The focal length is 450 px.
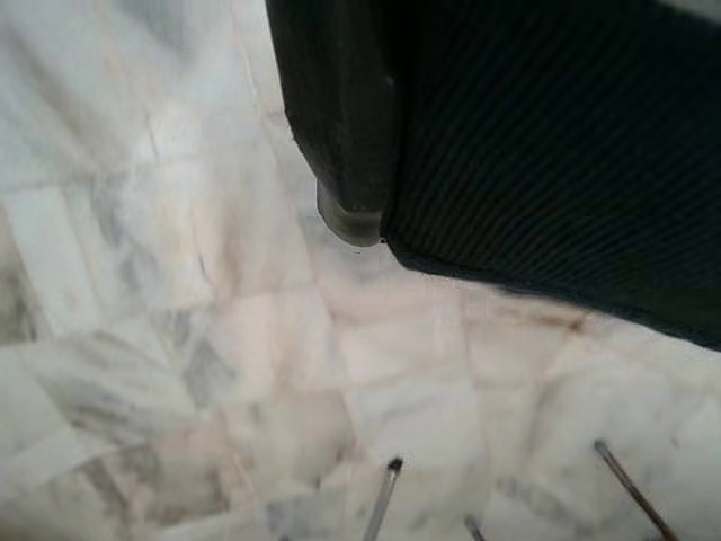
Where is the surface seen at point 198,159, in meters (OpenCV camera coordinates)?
(-0.266, -0.195, 0.735)

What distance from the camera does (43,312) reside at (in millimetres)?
866

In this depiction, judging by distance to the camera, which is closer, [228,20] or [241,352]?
[228,20]

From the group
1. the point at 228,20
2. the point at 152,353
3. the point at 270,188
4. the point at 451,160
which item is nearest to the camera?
the point at 451,160

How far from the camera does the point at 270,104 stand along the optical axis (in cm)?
69.2

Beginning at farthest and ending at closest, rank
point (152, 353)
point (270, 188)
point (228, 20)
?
point (152, 353) → point (270, 188) → point (228, 20)

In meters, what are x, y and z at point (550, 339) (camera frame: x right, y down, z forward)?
(0.379, 0.123, 0.897)

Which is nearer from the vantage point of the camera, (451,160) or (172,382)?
(451,160)

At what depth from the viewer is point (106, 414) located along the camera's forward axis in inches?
38.73

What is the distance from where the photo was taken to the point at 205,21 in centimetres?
64.1

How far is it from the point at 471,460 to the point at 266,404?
497 millimetres

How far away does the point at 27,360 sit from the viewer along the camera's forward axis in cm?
91.5

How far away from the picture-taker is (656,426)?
3.292 ft

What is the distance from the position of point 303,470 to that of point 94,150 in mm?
812

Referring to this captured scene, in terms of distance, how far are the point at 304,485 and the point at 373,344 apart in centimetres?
45.6

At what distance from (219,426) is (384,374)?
396 mm

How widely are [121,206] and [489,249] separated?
0.835 metres

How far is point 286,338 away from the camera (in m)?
0.897

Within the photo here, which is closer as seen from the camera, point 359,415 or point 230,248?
point 230,248

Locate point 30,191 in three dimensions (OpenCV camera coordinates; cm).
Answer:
(-56.4, -14.9, 76.2)

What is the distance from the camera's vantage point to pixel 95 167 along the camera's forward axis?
0.742 metres

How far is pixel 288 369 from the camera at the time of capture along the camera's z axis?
0.931 meters

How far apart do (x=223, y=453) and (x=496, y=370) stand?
650 mm
